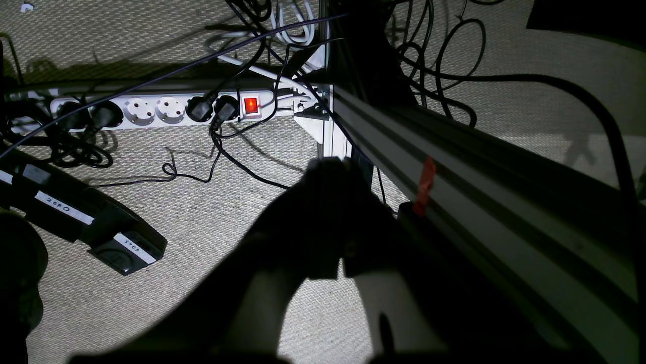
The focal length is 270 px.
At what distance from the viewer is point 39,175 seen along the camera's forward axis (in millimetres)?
415

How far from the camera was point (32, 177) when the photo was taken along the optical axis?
410mm

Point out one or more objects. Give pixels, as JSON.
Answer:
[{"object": "aluminium frame rail", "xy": [480, 172]}, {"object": "white power strip", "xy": [151, 108]}]

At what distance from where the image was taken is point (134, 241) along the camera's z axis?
48.0 centimetres

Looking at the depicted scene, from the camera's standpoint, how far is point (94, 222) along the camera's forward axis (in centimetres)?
45.5
